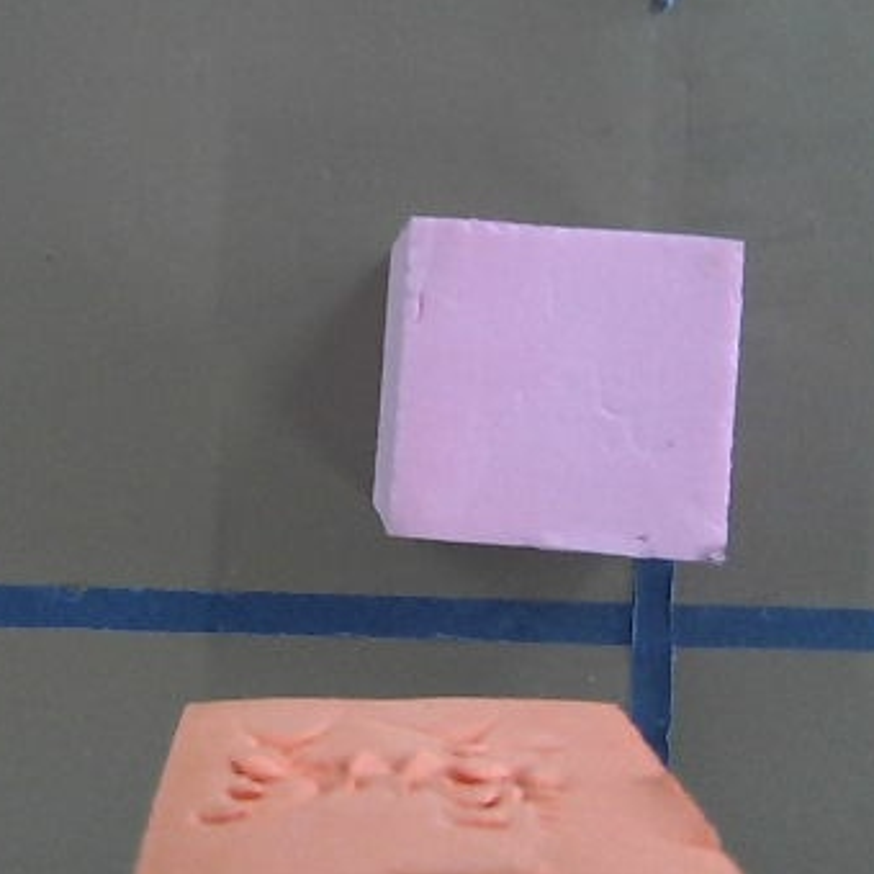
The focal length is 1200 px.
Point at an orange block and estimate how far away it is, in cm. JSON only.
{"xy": [325, 831], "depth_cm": 12.6}
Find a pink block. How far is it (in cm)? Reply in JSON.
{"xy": [559, 358], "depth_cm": 21.8}
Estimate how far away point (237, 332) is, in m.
0.275
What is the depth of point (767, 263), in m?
0.278
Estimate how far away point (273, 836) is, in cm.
12.5
